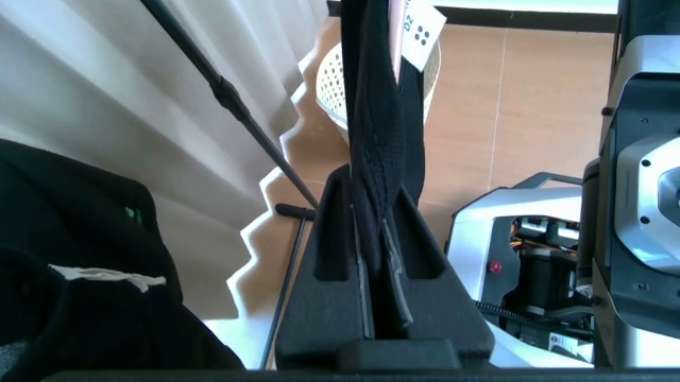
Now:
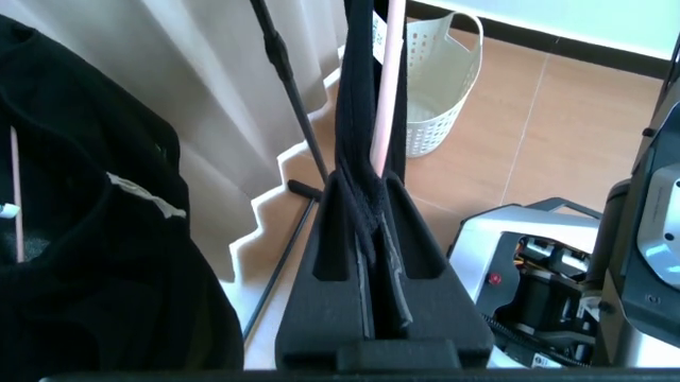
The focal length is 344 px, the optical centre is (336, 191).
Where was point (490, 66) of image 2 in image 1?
[451, 52]
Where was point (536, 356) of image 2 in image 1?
[551, 335]
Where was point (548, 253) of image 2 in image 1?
[544, 228]
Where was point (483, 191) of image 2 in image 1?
[469, 177]
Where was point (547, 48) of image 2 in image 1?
[504, 24]
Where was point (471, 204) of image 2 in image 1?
[460, 193]
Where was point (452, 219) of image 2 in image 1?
[444, 212]
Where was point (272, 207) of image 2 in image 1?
[263, 234]
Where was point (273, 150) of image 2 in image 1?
[253, 177]
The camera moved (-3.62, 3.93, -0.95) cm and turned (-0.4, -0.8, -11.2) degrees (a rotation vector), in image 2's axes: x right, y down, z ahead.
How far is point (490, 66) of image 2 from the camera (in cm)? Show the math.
Match in image 1: (451, 52)
Lens distortion: small
Corrected for the turn = (451, 52) rotated by (0.4, 0.8, 11.2) degrees = (482, 74)
Disparity in x = 482 - 490 = -8 px, too small to triangulate
Estimated depth: about 150.1 cm
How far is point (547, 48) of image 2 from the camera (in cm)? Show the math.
Match in image 1: (504, 24)
Lens distortion: small
Corrected for the turn = (504, 24) rotated by (0.4, 0.8, 11.2) degrees = (540, 56)
Disparity in y = 56 - 48 = 8 px, too small to triangulate
Estimated depth: about 146.5 cm
